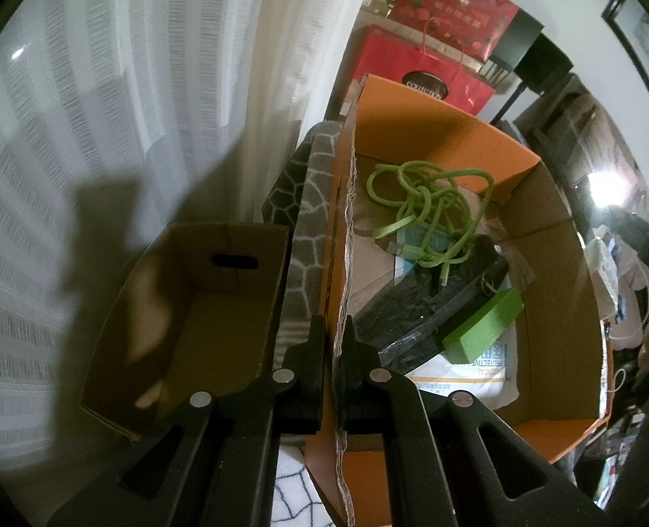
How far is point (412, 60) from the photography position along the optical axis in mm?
375

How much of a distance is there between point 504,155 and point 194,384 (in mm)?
532

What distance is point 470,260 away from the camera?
0.733 ft

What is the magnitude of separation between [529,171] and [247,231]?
37.4 centimetres

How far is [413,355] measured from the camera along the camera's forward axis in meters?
0.178

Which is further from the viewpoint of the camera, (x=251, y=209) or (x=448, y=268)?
(x=251, y=209)

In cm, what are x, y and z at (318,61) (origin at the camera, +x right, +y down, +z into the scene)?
(-0.8, -20.7, 21.3)

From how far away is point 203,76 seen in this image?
0.636 ft

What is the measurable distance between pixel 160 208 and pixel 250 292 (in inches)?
8.30

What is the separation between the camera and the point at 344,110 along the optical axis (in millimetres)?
516

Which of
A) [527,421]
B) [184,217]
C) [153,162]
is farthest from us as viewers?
[184,217]

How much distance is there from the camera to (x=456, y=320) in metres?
0.196

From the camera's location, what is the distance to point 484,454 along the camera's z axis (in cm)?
4.1

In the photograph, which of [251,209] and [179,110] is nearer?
[179,110]

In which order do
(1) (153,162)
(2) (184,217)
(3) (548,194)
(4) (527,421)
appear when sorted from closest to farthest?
(4) (527,421), (3) (548,194), (1) (153,162), (2) (184,217)

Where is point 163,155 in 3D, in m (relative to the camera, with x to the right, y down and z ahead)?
(-0.203, -0.133, 0.267)

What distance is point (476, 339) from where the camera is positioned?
17.3 centimetres

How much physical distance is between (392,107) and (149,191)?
304 millimetres

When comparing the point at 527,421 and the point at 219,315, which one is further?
the point at 219,315

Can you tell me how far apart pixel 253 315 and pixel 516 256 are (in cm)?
41.1

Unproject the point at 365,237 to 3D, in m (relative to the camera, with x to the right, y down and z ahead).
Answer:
(0.035, -0.022, 0.220)

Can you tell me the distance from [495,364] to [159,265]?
43.3 cm

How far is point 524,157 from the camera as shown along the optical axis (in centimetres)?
21.9
